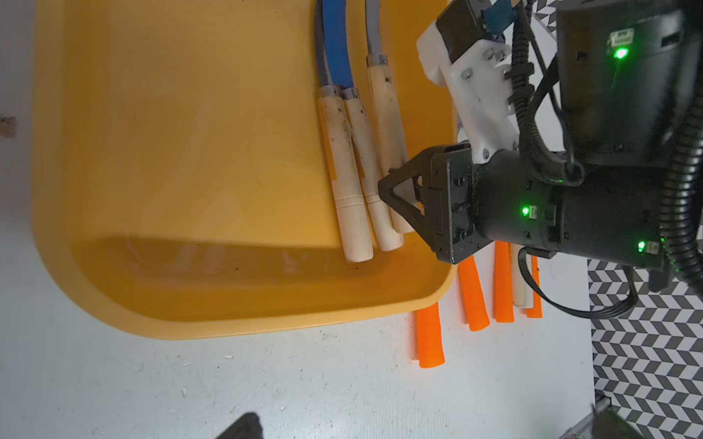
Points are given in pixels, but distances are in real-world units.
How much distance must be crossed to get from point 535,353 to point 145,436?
484 mm

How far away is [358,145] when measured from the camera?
0.947 ft

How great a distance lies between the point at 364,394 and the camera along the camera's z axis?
0.980 feet

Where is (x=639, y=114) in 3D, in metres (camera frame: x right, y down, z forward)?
(0.111, -0.038, 0.114)

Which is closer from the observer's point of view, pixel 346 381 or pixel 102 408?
pixel 102 408

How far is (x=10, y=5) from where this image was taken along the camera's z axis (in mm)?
201

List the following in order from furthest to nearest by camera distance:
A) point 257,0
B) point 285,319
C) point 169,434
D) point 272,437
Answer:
point 257,0
point 272,437
point 169,434
point 285,319

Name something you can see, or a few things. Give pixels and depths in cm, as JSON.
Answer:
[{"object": "sickle", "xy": [386, 104], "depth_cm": 28.2}]

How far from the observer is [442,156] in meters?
0.197

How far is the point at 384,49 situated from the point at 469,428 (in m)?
0.409

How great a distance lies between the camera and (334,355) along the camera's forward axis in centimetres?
28.5

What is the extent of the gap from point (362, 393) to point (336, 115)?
0.226m

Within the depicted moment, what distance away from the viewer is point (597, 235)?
0.149 m

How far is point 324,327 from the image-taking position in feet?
0.925

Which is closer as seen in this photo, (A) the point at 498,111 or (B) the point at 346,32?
(A) the point at 498,111

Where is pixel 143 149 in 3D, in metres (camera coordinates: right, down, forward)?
(-0.123, -0.039, 0.223)

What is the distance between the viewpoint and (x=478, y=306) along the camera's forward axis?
0.379 m

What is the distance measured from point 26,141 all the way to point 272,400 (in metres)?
0.203
